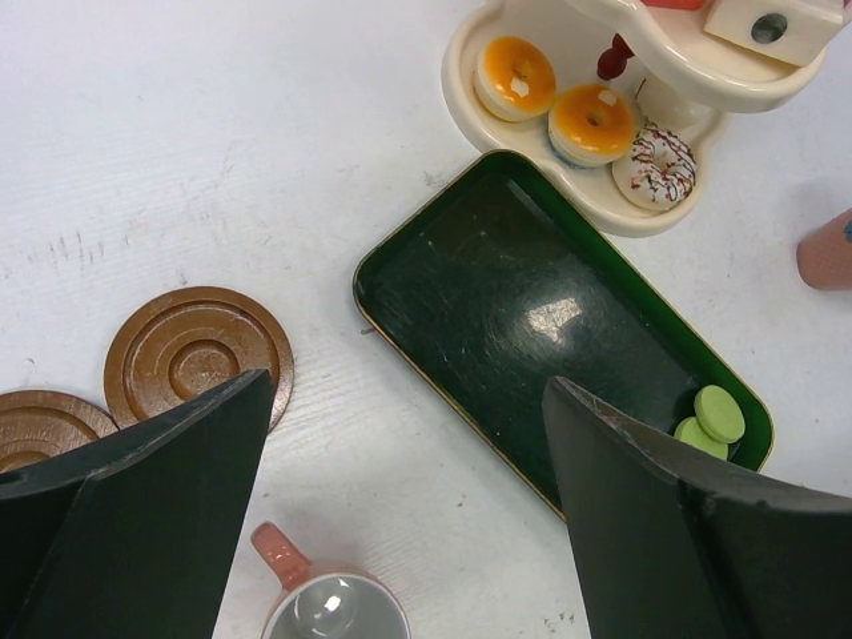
(1) How far must the arm move sideways so the gripper is aligned with the green macaron @ (720, 416), in cm?
Solution: Right 22.9 centimetres.
(2) Tell me the distance from the viewpoint to the dark green tray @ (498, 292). (in cm)
Solution: About 38.9 centimetres.
(3) Estimate the camera's range to the pink cup @ (329, 599). (in cm)
Solution: About 28.2 centimetres.
(4) On which side, left or right, of the fingers is the pink cup @ (329, 599)?
Solution: Left.
(5) Am I, at my fingertips, closer than 80 centimetres to the white sprinkled donut @ (655, 176)? Return a boolean.
Solution: True
(6) Determine the axial distance between the fingertips and the green macaron @ (720, 416). (in cm)
Solution: About 11.8 centimetres.
